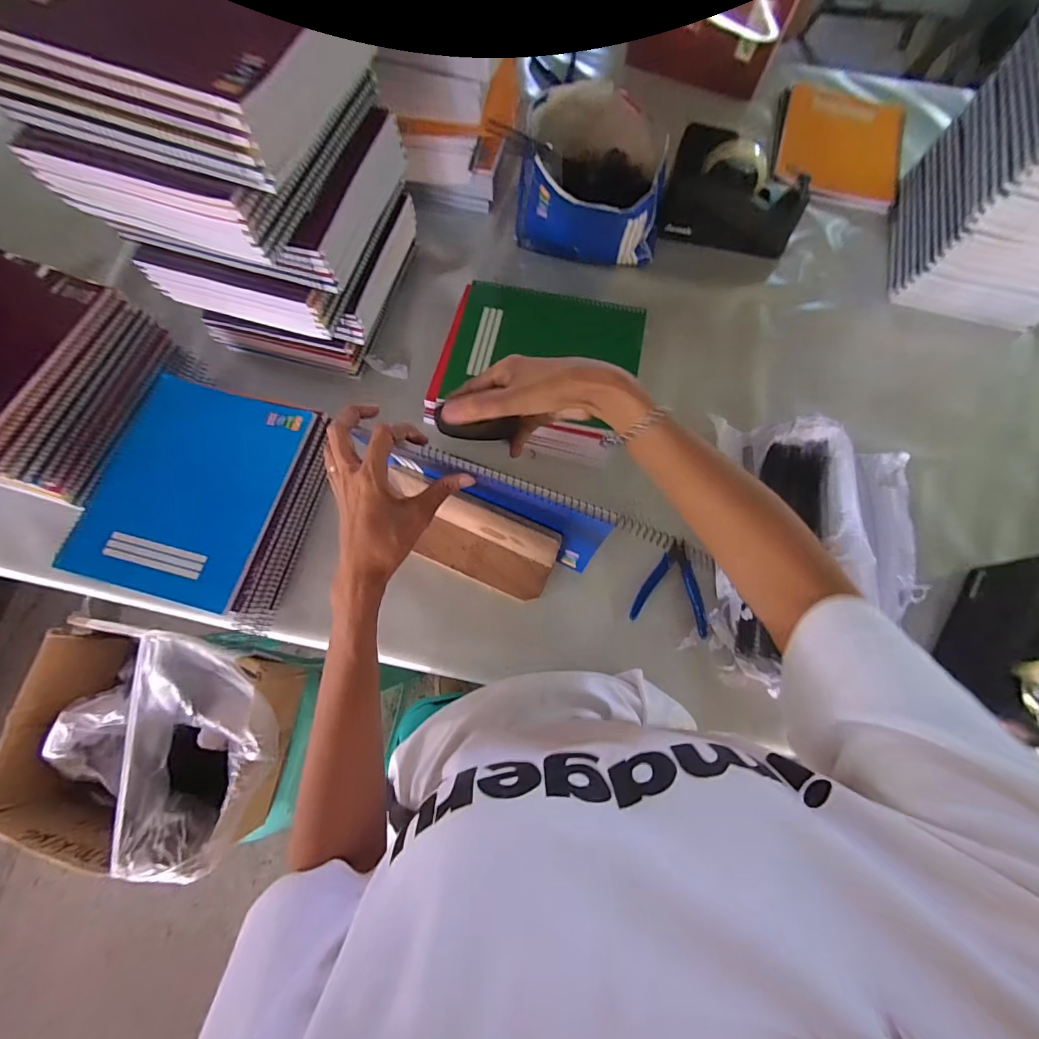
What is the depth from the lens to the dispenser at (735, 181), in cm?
67.4
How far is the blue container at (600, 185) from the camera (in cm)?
67.2
